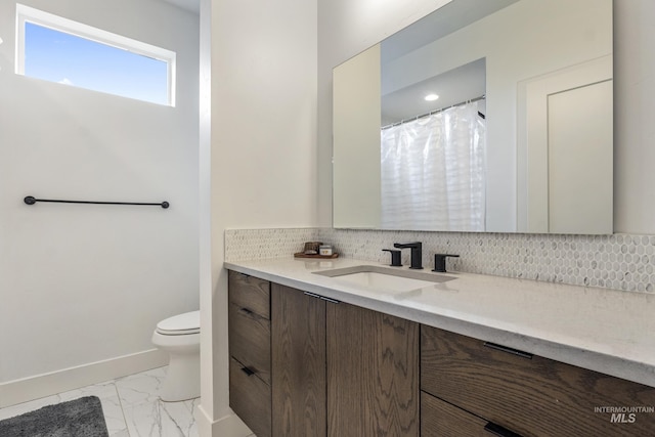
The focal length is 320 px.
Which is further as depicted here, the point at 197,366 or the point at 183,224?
the point at 183,224

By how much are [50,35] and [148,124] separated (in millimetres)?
779

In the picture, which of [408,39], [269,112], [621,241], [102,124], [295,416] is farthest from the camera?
[102,124]

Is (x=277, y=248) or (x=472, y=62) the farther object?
(x=277, y=248)

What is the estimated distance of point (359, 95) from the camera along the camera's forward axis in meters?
1.71

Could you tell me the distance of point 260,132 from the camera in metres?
1.70

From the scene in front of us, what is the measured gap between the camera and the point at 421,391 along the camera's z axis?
0.73m

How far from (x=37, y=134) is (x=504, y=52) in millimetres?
2537

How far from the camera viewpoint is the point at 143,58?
97.7 inches

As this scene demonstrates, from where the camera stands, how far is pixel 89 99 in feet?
7.02

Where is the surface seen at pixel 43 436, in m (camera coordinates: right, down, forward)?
(-1.37, 1.05, 1.55)

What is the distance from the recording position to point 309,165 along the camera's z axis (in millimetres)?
1895

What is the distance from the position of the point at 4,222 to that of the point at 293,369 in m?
1.99

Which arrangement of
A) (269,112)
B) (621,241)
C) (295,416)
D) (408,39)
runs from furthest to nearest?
1. (269,112)
2. (408,39)
3. (295,416)
4. (621,241)

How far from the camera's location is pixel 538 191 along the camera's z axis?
1.05 m

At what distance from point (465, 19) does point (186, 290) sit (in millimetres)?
2473

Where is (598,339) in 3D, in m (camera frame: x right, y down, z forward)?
(0.44, 0.20, 0.52)

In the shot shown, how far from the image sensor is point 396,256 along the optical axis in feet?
4.62

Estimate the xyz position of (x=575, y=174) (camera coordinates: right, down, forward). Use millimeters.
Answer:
(755, -134, 978)

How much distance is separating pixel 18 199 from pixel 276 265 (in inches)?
67.3

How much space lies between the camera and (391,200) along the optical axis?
61.0 inches

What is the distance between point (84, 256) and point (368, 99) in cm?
206

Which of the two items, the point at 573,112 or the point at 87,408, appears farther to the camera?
the point at 87,408
